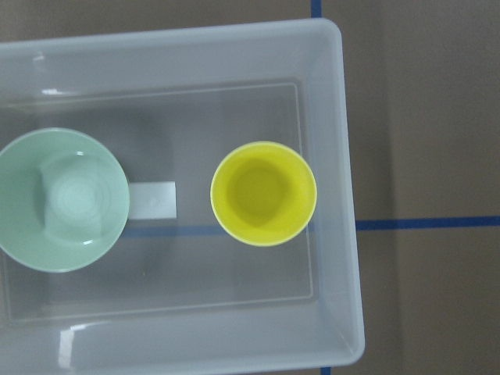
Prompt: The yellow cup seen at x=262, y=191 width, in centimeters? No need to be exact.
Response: 8 centimeters.

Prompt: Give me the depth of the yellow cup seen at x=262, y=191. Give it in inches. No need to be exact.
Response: 13 inches.

